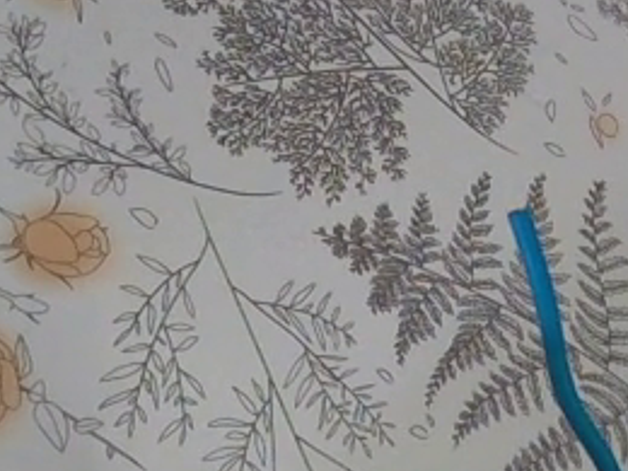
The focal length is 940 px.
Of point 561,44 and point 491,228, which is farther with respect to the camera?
point 561,44

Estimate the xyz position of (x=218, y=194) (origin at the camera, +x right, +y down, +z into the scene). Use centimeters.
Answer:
(-2.4, -1.0, 24.3)

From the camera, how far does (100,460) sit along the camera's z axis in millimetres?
214

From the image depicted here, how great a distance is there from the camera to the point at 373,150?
0.851 feet

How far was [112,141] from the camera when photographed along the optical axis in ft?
0.787

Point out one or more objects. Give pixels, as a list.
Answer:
- blue cable (571, 390)

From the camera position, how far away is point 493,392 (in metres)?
0.247

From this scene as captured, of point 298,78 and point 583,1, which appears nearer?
point 298,78

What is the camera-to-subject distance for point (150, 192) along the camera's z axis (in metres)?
0.238

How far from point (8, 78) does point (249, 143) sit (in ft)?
0.196

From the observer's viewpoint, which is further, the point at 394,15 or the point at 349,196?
the point at 394,15

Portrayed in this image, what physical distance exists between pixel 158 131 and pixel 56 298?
50mm

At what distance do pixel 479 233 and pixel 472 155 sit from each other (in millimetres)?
23

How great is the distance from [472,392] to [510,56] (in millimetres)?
102

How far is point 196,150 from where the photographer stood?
0.245 metres

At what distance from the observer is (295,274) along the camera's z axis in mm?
242

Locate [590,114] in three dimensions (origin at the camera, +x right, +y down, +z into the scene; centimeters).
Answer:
(8.3, -3.6, 28.4)

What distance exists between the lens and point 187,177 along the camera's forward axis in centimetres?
24.2
